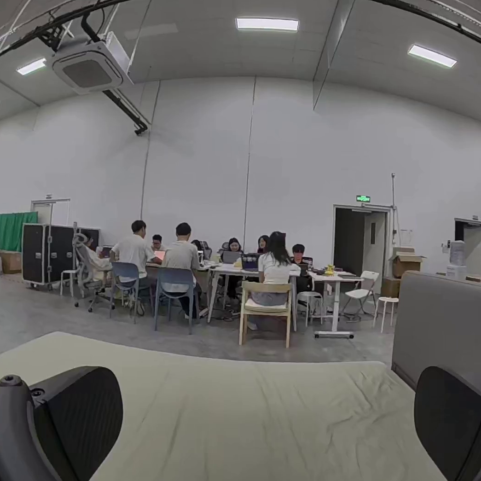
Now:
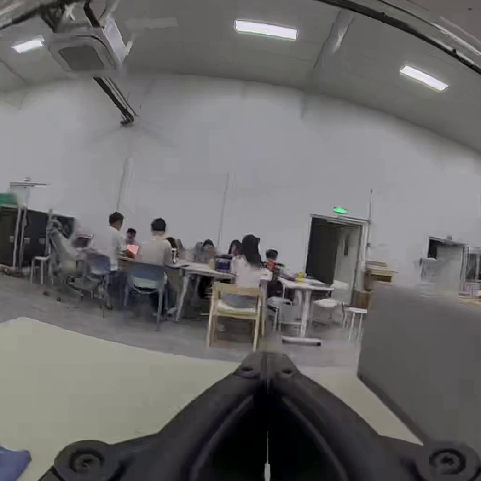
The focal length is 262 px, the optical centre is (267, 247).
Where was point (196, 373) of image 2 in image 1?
[232, 376]
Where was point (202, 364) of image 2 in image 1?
[238, 366]
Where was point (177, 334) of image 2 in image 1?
[210, 336]
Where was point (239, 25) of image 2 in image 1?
[240, 22]
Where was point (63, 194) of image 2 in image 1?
[85, 208]
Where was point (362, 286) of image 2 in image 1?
[391, 274]
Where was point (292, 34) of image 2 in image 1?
[294, 26]
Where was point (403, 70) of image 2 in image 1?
[411, 50]
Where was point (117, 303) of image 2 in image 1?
[148, 309]
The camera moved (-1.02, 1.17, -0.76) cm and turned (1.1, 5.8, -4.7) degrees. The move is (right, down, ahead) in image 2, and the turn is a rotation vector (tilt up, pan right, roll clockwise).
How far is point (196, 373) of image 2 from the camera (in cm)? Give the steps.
Match in image 1: (232, 376)
Lens distortion: too large to triangulate
Estimated depth ~ 108.0 cm
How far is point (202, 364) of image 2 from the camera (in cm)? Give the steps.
Match in image 1: (238, 366)
Lens distortion: too large to triangulate
Estimated depth ~ 119.3 cm
